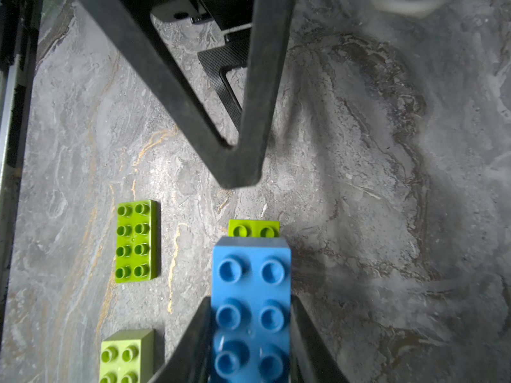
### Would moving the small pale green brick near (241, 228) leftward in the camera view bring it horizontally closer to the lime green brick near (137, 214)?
yes

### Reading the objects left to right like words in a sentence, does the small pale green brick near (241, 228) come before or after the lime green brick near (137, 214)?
after

